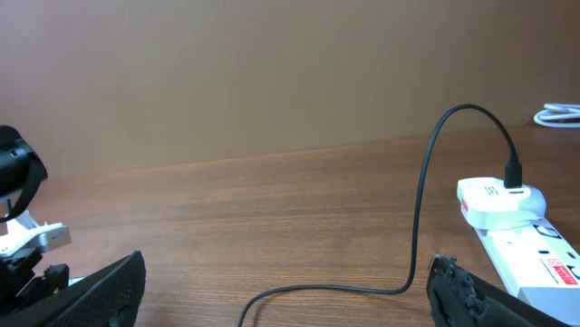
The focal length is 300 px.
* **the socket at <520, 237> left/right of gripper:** right
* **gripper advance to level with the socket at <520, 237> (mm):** 158
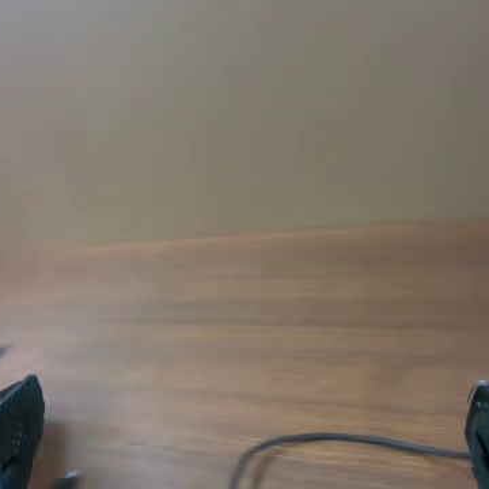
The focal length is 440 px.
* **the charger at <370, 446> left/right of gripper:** right
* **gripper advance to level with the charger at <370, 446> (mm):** 143
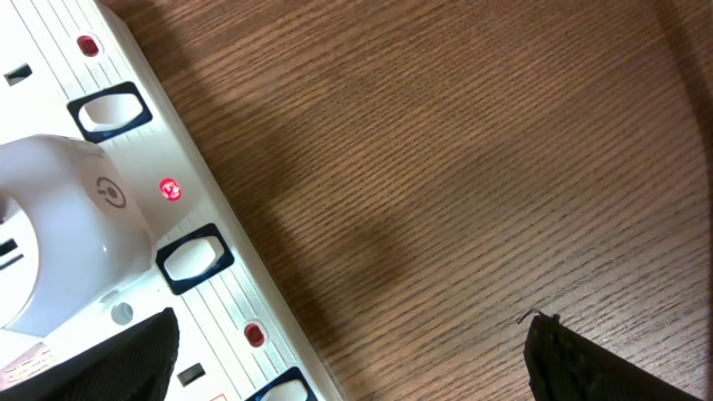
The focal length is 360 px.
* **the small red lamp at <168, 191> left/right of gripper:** left
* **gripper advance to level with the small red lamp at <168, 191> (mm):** 33
